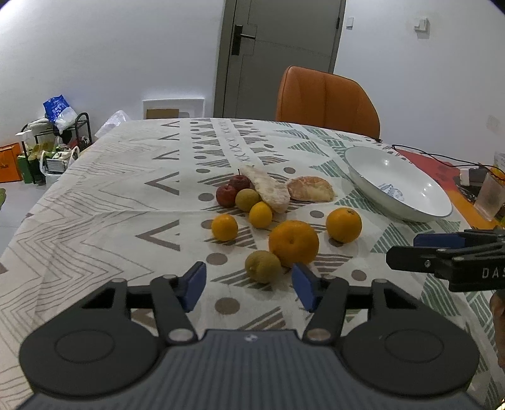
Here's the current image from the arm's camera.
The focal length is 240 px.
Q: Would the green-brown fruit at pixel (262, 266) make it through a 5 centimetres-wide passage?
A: Yes.
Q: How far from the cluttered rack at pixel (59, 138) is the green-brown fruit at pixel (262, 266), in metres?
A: The Euclidean distance from the green-brown fruit at pixel (262, 266) to the cluttered rack at pixel (59, 138) measures 1.91 metres.
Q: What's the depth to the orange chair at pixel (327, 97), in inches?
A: The orange chair at pixel (327, 97) has a depth from the camera of 32 inches.
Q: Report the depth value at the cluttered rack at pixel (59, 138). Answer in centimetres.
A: The cluttered rack at pixel (59, 138) lies at roughly 127 centimetres from the camera.
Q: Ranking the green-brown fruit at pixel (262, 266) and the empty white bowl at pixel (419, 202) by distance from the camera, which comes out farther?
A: Of the green-brown fruit at pixel (262, 266) and the empty white bowl at pixel (419, 202), the one farther from the camera is the empty white bowl.
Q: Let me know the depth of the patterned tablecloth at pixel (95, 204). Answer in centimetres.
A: Measured from the camera, the patterned tablecloth at pixel (95, 204) is 23 centimetres away.
